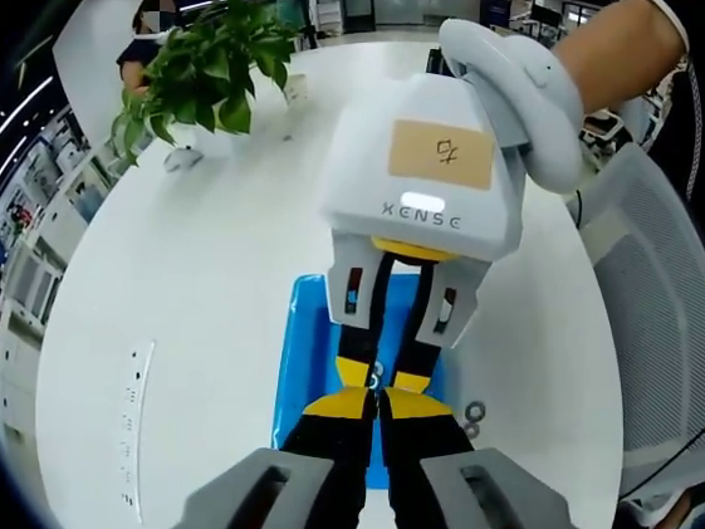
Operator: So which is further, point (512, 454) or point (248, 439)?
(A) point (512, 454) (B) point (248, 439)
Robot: (B) point (248, 439)
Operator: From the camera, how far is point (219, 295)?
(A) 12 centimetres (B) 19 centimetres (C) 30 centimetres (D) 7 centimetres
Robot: (C) 30 centimetres
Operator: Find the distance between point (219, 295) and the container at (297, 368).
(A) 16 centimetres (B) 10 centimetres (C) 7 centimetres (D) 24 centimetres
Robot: (A) 16 centimetres
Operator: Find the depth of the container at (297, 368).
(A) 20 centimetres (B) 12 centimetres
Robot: (A) 20 centimetres
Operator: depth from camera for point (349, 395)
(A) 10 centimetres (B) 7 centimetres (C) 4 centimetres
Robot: (A) 10 centimetres
